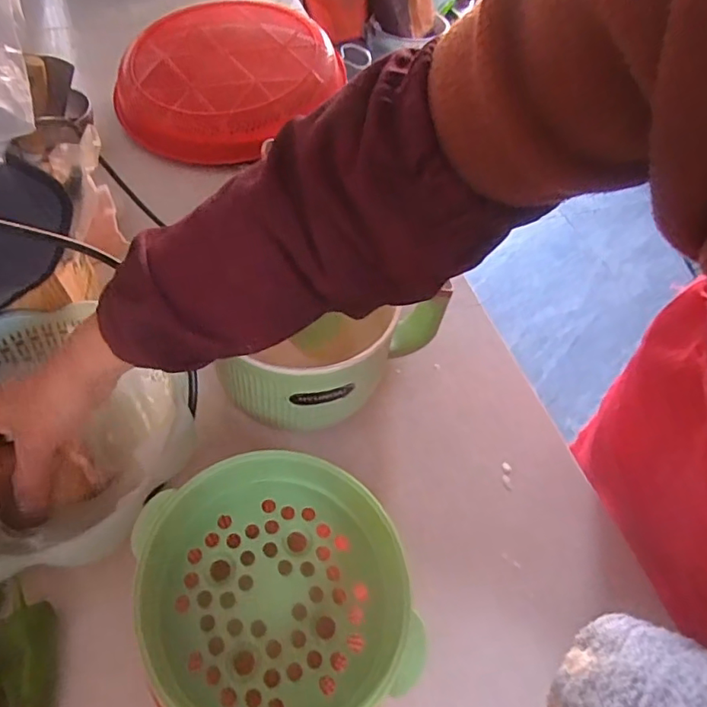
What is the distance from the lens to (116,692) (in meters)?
0.401

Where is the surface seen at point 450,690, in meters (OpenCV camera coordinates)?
(0.067, 0.239, 0.421)

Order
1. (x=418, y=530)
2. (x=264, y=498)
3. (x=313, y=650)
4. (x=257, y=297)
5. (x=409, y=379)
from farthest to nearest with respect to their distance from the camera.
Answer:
(x=409, y=379), (x=418, y=530), (x=264, y=498), (x=313, y=650), (x=257, y=297)

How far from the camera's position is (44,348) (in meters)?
0.511

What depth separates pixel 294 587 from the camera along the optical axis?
0.401 meters

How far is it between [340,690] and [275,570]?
3.28 inches

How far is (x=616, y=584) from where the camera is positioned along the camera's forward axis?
48.1 centimetres

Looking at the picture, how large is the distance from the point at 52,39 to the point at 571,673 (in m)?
1.314

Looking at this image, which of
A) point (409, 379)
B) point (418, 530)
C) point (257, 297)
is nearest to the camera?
point (257, 297)

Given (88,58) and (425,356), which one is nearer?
(425,356)

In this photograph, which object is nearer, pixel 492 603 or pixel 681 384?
pixel 681 384

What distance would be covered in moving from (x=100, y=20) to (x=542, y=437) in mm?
1143

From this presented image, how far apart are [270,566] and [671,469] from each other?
297mm

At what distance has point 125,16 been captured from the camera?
3.422 ft

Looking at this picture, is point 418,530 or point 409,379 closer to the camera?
point 418,530

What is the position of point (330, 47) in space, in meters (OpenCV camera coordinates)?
(-0.038, -0.497, 0.842)

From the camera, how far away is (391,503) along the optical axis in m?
0.494

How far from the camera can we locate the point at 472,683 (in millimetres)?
427

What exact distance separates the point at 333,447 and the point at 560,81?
0.388m

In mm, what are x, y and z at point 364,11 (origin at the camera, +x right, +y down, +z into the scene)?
(44, -1473, 2229)

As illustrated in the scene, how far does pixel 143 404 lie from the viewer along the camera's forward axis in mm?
509

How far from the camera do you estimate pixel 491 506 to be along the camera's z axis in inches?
19.62

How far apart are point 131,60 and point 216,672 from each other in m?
0.770
